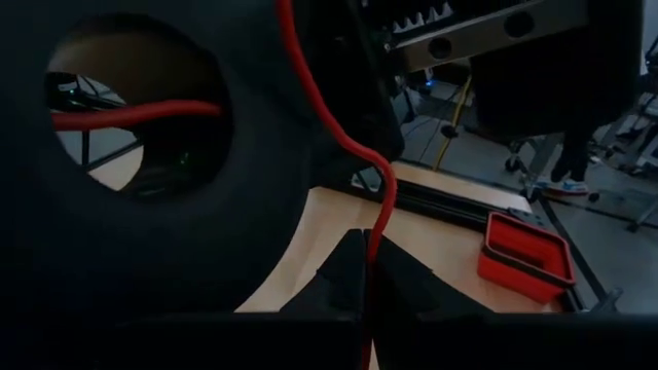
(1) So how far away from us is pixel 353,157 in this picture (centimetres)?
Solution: 10.6
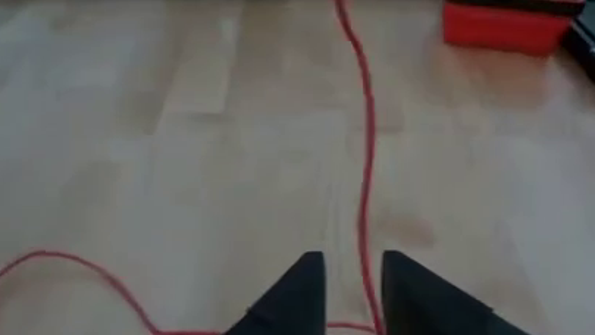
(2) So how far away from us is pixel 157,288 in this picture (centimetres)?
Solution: 23.2
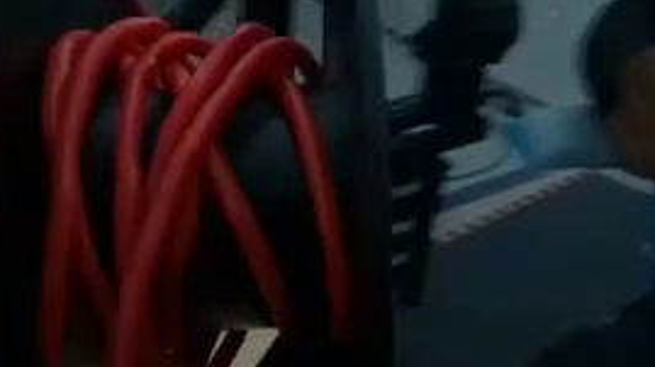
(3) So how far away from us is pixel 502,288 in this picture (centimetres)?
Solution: 186.8
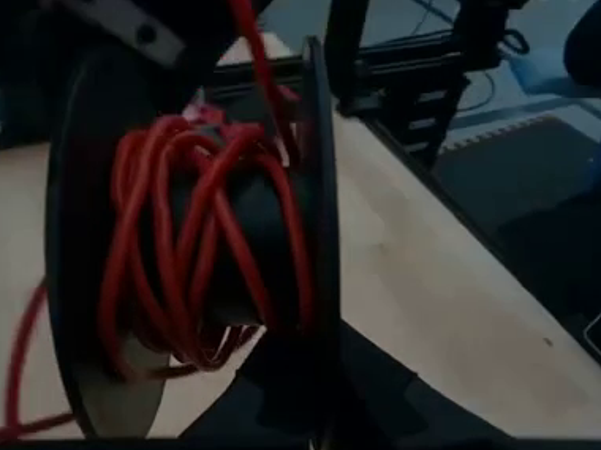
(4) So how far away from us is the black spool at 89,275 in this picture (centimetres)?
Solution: 9.3
